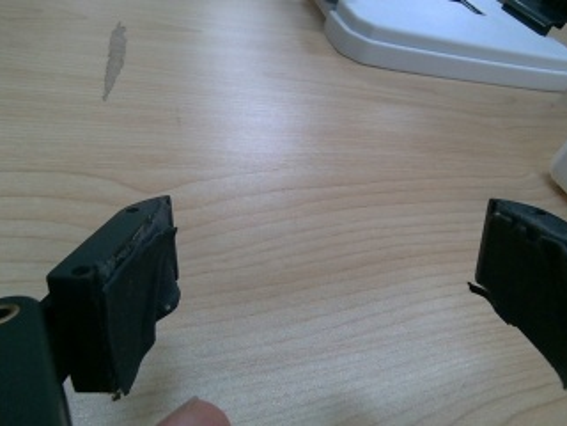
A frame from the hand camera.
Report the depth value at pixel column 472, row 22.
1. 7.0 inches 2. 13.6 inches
2
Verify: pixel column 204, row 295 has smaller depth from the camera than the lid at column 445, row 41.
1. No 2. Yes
2
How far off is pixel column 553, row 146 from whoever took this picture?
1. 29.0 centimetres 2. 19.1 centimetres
1
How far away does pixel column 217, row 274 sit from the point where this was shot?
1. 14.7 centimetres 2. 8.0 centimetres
1
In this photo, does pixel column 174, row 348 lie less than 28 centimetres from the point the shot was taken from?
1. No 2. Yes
2
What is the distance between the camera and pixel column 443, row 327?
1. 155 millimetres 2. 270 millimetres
1
